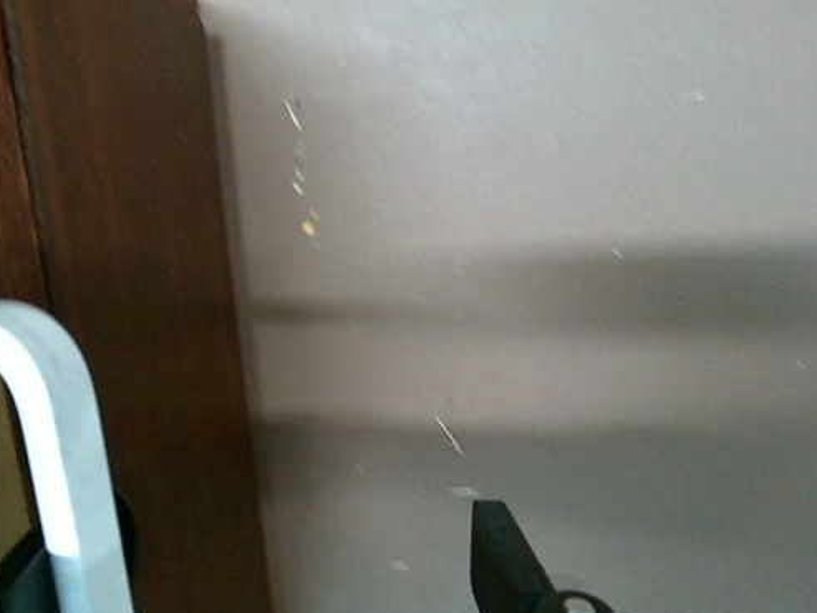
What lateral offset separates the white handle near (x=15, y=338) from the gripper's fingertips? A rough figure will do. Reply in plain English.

Just about 5 cm left.

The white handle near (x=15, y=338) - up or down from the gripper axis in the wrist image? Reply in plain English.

The answer is up.

